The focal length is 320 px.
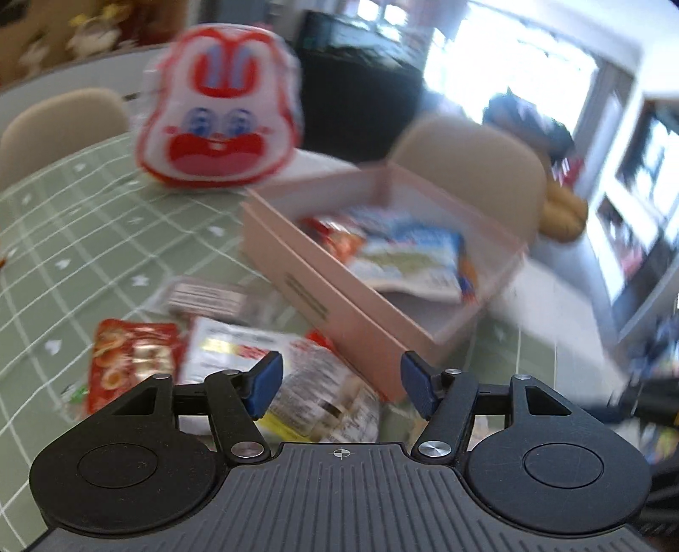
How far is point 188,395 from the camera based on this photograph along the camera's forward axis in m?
0.084

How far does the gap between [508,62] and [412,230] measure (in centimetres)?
428.9

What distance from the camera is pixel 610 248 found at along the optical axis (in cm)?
223.7

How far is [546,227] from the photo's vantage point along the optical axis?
5.059 feet

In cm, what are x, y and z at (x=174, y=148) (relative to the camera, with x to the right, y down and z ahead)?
(-18.7, -15.0, 30.0)

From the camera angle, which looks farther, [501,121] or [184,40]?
[501,121]

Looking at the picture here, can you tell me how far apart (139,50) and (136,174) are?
0.946m

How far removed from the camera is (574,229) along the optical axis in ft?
4.958

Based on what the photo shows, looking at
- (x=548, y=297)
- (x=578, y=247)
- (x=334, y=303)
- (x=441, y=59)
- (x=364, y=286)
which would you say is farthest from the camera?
(x=578, y=247)

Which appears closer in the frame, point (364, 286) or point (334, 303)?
point (364, 286)

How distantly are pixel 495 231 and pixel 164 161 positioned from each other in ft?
1.215

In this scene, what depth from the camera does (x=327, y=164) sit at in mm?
450

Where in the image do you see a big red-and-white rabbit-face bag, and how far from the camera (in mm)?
[221,111], 301 mm

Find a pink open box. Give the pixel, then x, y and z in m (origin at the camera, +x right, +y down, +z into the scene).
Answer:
(322,306), at (-0.013, 0.017, 0.219)

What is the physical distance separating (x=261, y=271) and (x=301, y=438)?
164 mm

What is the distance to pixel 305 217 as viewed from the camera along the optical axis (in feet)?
1.024

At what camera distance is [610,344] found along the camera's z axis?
155.5 centimetres

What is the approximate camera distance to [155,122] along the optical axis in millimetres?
280

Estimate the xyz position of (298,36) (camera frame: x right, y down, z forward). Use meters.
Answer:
(-0.293, -1.688, 1.695)
